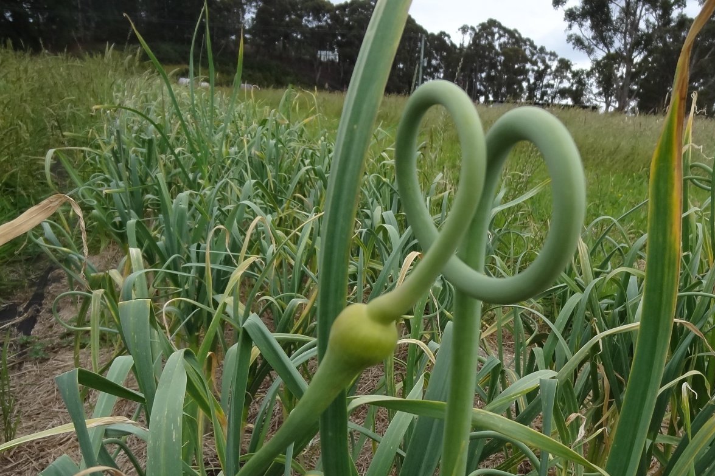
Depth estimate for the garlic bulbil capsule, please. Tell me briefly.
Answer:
I'd estimate 20.3 centimeters.
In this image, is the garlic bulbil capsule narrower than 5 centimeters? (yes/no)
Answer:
yes
